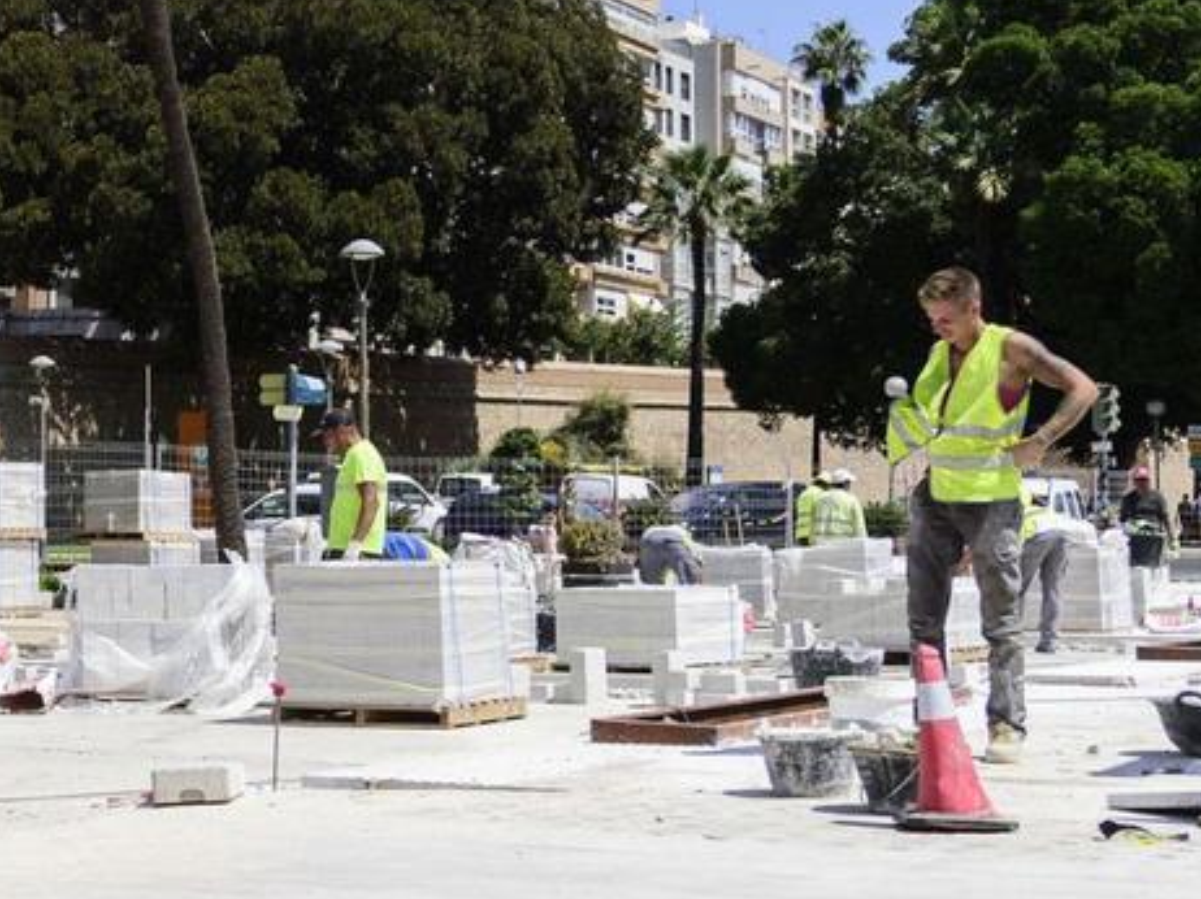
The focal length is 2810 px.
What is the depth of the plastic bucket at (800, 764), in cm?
968.8
